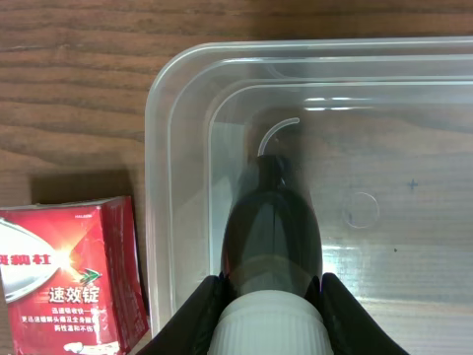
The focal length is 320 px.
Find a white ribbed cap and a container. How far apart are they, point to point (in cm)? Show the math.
White ribbed cap: pixel (270, 321), depth ≈ 7.0 cm
Container: pixel (428, 138), depth ≈ 17.2 cm
Offset in the image plane ≈ 10.3 cm
Depth offset = 17.2 - 7.0 = 10.2 cm
Total distance = √(offset in the image plane² + depth offset²) = √(10.3² + 10.2²) = 14.5 cm
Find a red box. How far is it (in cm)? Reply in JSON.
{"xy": [66, 243], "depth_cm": 16.5}
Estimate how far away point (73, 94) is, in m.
0.190
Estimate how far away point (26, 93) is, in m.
0.193
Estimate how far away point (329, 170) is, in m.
0.180
